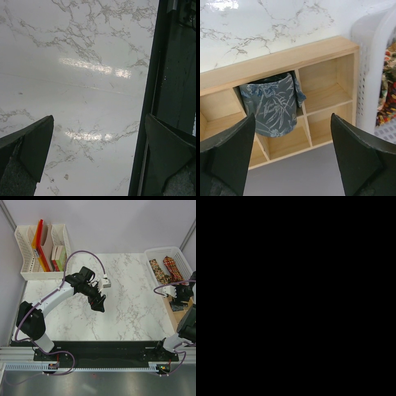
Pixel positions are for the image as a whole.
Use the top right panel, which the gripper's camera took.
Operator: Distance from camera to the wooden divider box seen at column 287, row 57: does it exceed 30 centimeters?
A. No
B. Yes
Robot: A. No
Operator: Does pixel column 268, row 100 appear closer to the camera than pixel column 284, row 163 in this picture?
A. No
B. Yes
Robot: B. Yes
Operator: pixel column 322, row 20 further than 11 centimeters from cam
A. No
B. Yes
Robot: B. Yes
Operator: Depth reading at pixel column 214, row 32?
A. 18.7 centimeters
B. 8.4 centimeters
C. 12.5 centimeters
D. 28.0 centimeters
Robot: A. 18.7 centimeters
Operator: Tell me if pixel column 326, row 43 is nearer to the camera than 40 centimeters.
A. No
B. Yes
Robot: B. Yes
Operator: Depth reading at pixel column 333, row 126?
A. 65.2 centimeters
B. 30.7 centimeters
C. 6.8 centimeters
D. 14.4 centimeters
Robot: D. 14.4 centimeters
